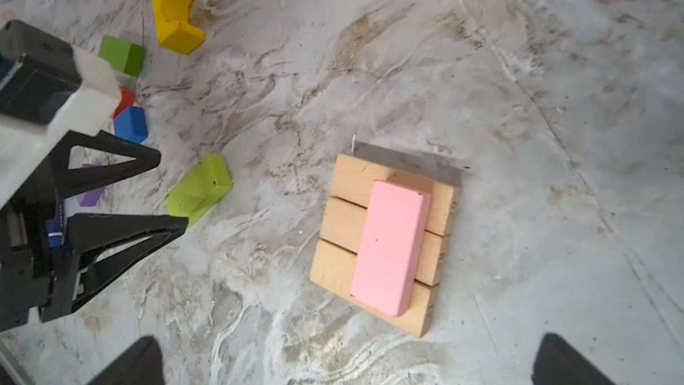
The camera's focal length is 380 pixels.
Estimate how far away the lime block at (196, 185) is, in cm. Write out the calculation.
Actual size ~ 3.5 cm
Opposite edges: (185, 174), (215, 204)
Apparent size = sqrt((215 - 185)**2 + (204 - 174)**2) = 42 px
Distance from the camera = focal length * actual size / apparent size = 380 * 3.5 / 42 = 31.7 cm
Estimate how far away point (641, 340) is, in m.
0.162
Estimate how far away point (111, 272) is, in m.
0.240
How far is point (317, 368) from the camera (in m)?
0.240
